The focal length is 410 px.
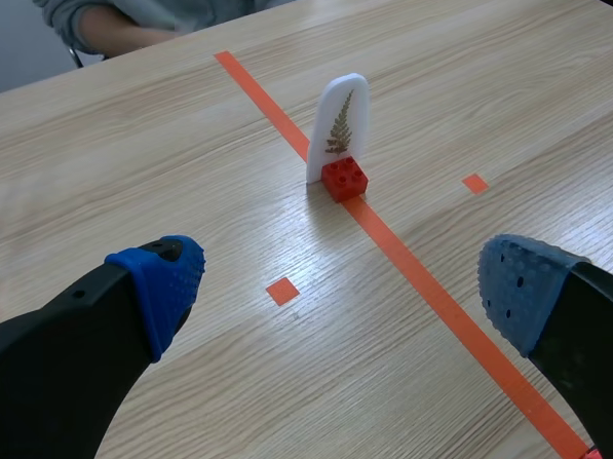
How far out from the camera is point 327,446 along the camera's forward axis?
0.870ft

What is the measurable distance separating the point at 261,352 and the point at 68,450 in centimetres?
23.4

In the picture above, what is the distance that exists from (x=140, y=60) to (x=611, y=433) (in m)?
0.560

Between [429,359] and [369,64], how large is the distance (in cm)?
36.0

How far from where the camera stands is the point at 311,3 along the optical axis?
571mm

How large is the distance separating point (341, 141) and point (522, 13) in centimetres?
39.7

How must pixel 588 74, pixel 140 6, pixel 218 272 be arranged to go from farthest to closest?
pixel 140 6, pixel 588 74, pixel 218 272

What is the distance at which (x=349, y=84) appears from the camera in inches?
12.55

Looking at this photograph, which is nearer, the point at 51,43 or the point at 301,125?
the point at 301,125

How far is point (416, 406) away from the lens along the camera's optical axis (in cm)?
27.8

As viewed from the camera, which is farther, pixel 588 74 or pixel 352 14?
pixel 352 14

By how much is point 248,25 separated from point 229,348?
0.436 metres

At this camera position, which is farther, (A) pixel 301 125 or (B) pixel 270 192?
(A) pixel 301 125

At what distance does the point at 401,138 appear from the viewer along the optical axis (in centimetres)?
42.6

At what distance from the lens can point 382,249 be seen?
1.149ft

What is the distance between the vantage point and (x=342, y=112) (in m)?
0.336

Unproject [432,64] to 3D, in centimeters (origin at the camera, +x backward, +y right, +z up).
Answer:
(-49.6, 15.5, 20.4)

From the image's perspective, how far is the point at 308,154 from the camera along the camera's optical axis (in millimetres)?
355

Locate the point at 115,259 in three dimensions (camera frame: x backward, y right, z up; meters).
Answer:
(-0.090, -0.043, -0.007)

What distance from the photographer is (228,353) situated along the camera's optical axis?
0.988 feet

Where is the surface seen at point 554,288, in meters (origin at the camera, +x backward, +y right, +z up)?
(-0.086, 0.054, -0.013)

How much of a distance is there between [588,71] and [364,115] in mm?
337

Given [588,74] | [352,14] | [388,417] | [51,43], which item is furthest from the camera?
[51,43]
